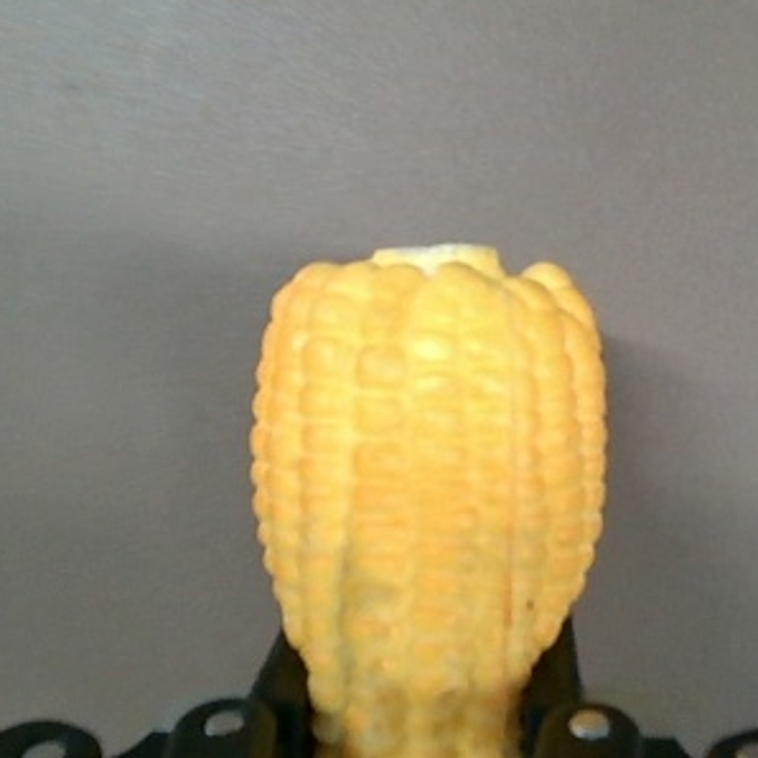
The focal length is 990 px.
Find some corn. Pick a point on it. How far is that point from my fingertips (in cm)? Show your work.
Where the fingertips would meet: at (437, 652), depth ≈ 16.4 cm
Corn: at (431, 380), depth ≈ 12.4 cm
Forward = object depth - fingertip depth = 12.4 - 16.4 = -4.0 cm
Right of the fingertips ≈ 0.2 cm
Down from the fingertips ≈ -4.9 cm
Straight-line distance = √(forward² + right² + down²) = √((-4.0)² + 0.2² + (-4.9)²) = 6.3 cm
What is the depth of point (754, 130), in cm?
18.7
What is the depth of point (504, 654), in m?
0.124
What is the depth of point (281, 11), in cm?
19.0
